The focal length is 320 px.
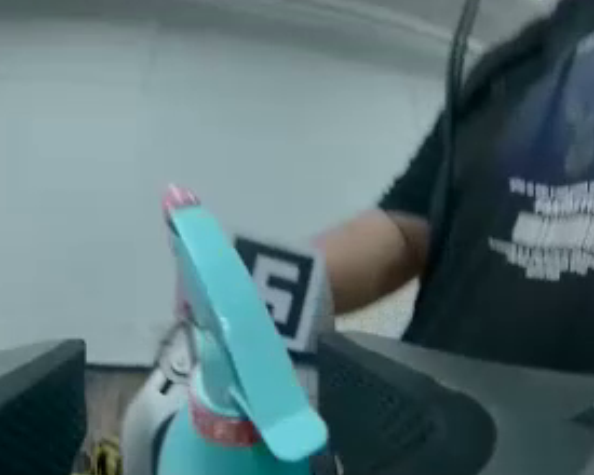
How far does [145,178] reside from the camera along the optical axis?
2.336 metres

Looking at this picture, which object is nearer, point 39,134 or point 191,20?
point 39,134

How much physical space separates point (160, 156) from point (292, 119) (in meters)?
1.234

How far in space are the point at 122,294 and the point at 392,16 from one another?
12.087ft

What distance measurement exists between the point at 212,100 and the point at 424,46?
268.4 centimetres

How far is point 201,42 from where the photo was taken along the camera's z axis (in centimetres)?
243.7

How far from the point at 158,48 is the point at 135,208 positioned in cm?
140.9

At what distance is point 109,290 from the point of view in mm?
2281

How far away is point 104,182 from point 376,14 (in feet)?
9.829

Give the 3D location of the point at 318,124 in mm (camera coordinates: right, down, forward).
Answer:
(230, -1041, 2963)

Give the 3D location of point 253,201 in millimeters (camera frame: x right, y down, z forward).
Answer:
(-358, -297, 2744)

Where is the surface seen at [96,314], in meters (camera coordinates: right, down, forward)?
(-1.523, 0.667, 2.251)

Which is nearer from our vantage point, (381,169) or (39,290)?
(39,290)

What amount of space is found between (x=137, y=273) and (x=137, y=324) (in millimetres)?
429

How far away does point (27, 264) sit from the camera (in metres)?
1.977

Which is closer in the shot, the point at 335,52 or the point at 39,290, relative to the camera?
the point at 39,290

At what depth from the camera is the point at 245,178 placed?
2696 millimetres

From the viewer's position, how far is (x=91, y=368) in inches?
89.23

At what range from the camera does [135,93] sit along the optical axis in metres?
2.233

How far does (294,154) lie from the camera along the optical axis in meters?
2.878

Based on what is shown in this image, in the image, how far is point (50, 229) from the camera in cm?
203.8
